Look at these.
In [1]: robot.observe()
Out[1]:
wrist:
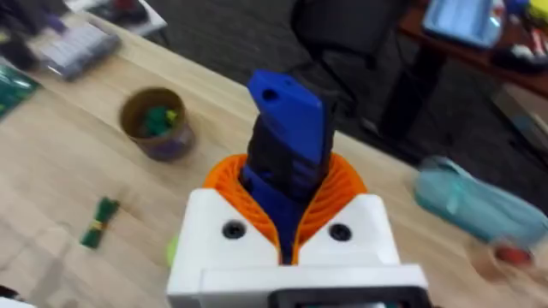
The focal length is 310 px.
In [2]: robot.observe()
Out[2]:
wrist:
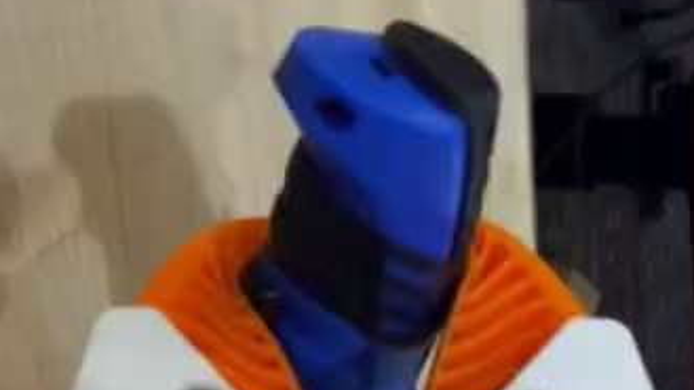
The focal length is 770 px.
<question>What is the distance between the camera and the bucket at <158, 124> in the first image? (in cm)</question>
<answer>70.7 centimeters</answer>
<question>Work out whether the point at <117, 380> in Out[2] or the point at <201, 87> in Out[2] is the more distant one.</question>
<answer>The point at <201, 87> in Out[2]</answer>
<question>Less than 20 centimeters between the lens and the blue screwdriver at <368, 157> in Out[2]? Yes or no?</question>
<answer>Yes</answer>
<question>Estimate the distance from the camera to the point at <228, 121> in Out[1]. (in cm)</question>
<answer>78.7 centimeters</answer>
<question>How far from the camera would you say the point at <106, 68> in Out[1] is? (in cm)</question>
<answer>86.8 centimeters</answer>
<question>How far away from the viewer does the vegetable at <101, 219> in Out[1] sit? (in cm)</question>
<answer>63.0 centimeters</answer>
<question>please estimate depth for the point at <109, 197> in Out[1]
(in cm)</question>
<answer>67.4 centimeters</answer>
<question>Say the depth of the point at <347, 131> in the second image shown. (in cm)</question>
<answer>12.7 centimeters</answer>
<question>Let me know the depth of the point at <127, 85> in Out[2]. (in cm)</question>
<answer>20.8 centimeters</answer>
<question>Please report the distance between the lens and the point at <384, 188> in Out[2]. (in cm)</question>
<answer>12.9 centimeters</answer>
